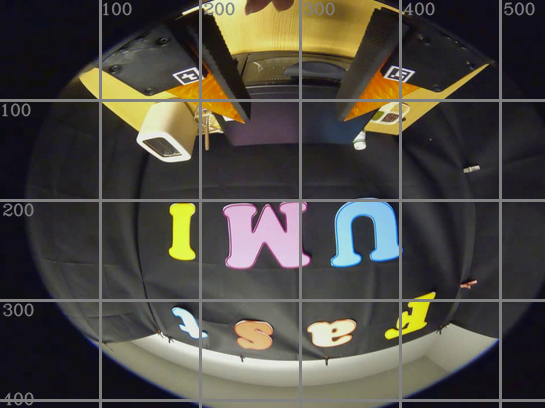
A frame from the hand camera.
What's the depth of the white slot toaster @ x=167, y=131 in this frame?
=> 0.420 meters from the camera.
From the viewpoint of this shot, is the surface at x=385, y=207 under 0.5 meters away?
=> Nope
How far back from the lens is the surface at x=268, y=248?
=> About 0.685 meters from the camera.
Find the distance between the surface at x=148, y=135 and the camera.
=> Approximately 0.395 meters.
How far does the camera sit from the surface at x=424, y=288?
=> 0.540 meters or so.
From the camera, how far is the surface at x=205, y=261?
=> Maybe 0.717 meters.
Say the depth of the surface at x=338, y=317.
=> Approximately 0.602 meters.
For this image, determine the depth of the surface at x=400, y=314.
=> The camera is 0.543 meters from the surface at x=400, y=314.
